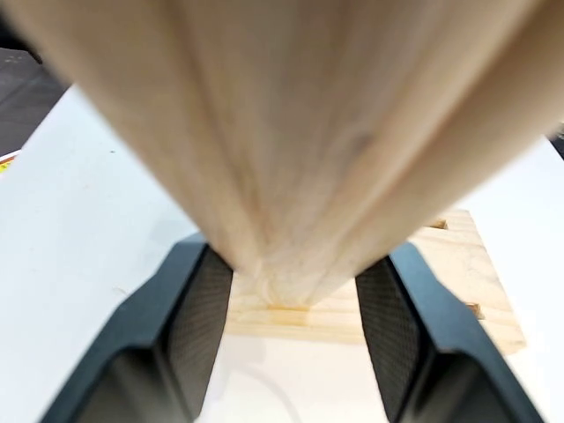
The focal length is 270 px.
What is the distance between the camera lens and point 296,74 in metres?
0.045

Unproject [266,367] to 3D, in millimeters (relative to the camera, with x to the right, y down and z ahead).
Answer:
(-14, 95, 175)

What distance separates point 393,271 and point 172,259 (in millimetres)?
56

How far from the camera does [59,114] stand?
10.49 inches

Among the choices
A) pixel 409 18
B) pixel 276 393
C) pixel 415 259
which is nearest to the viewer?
pixel 409 18

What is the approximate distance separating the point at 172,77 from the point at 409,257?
0.217 feet

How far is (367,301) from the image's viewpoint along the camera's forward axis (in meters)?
0.078

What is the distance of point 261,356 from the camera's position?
178 mm

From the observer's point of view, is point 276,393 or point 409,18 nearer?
point 409,18

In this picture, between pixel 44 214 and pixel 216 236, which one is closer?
pixel 216 236

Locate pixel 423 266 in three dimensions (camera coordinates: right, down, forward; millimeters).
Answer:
(34, 11, 68)

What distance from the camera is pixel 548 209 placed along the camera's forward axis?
1.058 ft

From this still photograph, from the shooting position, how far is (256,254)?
0.077 meters

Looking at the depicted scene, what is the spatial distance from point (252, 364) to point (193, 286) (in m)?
0.136

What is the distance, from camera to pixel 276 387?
17.0cm

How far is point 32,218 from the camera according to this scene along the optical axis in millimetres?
205

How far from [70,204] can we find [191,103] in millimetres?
229

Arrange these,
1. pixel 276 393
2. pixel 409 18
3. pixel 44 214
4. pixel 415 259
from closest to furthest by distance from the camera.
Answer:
pixel 409 18 < pixel 415 259 < pixel 276 393 < pixel 44 214

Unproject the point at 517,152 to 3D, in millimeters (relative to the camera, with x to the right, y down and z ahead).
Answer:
(44, -14, 52)

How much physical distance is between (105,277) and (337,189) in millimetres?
197

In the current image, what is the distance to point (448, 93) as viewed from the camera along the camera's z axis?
0.045 metres

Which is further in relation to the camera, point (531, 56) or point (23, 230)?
point (23, 230)

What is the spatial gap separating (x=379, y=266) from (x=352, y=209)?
0.019 metres
